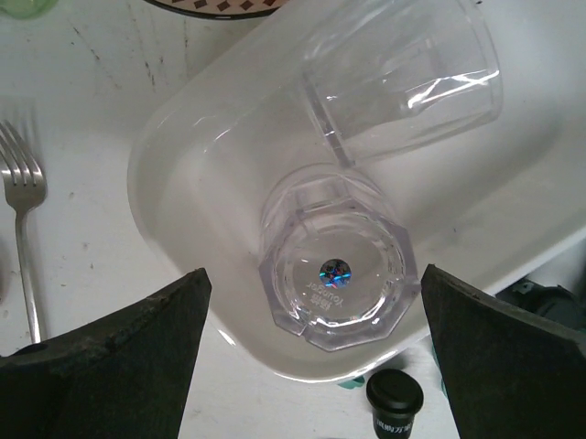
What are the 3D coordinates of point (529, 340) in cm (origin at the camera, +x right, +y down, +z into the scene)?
(5.1, 2.6, 7.7)

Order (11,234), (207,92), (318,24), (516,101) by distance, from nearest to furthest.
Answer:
(207,92) → (318,24) → (516,101) → (11,234)

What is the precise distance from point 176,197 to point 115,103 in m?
0.068

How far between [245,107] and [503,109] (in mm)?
154

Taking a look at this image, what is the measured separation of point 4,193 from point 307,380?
227 millimetres

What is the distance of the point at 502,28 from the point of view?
20.2cm

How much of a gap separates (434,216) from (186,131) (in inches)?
6.48

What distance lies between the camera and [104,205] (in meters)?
0.234

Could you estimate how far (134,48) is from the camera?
0.701 ft

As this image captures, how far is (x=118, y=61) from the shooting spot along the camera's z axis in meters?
0.215

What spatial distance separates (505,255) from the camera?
18.1 cm

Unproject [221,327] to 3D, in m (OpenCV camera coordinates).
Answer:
(-0.037, 0.054, 0.181)

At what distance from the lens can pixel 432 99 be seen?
202 millimetres

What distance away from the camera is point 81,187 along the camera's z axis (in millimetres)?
232

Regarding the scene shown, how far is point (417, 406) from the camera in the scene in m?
0.225

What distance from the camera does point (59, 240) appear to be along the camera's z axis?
240mm

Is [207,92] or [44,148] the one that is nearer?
[207,92]

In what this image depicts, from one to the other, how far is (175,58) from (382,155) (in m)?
0.138

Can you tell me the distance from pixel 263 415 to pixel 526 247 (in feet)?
0.687

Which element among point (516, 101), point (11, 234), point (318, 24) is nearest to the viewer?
point (318, 24)

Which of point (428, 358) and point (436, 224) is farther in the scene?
point (428, 358)

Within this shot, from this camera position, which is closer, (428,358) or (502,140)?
(502,140)

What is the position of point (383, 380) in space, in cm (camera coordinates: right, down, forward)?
(6.0, 10.6, 23.7)
